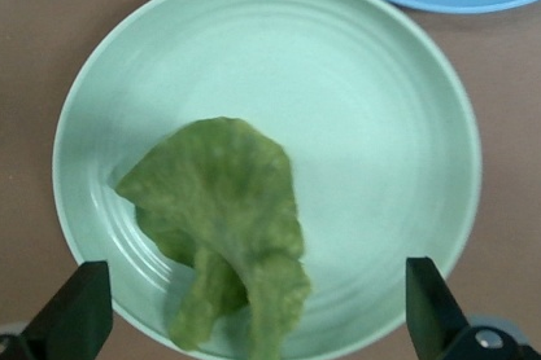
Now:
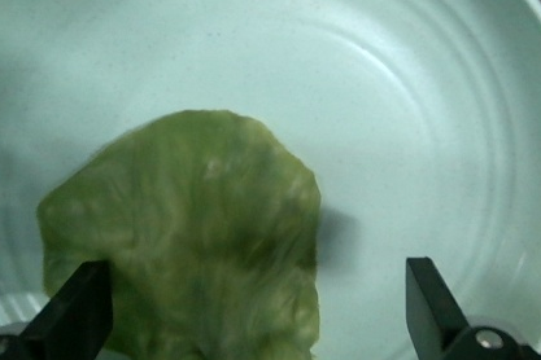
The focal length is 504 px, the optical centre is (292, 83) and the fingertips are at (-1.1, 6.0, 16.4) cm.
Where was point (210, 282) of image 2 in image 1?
[225, 219]
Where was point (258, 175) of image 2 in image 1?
[246, 152]
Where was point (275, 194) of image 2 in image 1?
[258, 162]
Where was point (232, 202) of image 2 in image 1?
[232, 170]
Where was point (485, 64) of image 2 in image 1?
[405, 72]
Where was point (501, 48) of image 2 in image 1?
[413, 61]
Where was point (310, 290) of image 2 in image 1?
[295, 223]
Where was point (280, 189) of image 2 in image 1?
[261, 159]
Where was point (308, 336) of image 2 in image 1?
[296, 251]
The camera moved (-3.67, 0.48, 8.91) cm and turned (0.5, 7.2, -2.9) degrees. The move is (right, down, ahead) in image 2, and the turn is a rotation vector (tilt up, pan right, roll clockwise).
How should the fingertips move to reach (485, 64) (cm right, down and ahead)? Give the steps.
Same point in image 1: (405, 72)
Lens distortion: small
Corrected for the turn = (405, 72) rotated by (-0.5, -7.2, 2.9) degrees = (340, 81)
Shift in x = 340 − 485 = -145 px
Pixels from centre = 340 − 292 = 48 px
Depth = (focal length × move right − pixels from centre × move ahead) / shift = (504 × (-3.67) − 48 × 8.91) / (-145) = (-1849.68 − 427.68) / (-145) = -2277.36 / (-145) = 15.7 cm
Right of the camera = (x − centre x) × depth / focal length = (485 − 292) × 15.7 / 504 = 6.0 cm
Down from the camera = (y − centre y) × depth / focal length = (64 − 83) × 15.7 / 504 = -0.6 cm
Offset = (right, down, depth) − fingertips = (6.0, -0.6, 15.7) − (-1.1, 6.0, 16.4) = (7.1, -6.6, -0.7) cm
Is that point where the fingertips would close? no
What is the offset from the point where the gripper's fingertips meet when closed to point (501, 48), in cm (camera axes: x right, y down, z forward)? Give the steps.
Same point in image 1: (413, 61)
Lens distortion: small
Corrected for the turn = (413, 61) rotated by (-0.5, -7.2, 2.9) degrees = (348, 70)
Shift in x = 348 − 501 = -153 px
Pixels from centre = 348 − 292 = 56 px
Depth = (focal length × move right − pixels from centre × move ahead) / shift = (504 × (-3.67) − 56 × 8.91) / (-153) = (-1849.68 − 498.96) / (-153) = -2348.64 / (-153) = 15.4 cm
Right of the camera = (x − centre x) × depth / focal length = (501 − 292) × 15.4 / 504 = 6.4 cm
Down from the camera = (y − centre y) × depth / focal length = (48 − 83) × 15.4 / 504 = -1.1 cm
Offset = (right, down, depth) − fingertips = (6.4, -1.1, 15.4) − (-1.1, 6.0, 16.4) = (7.5, -7.1, -1.0) cm
Is that point where the fingertips would close? no
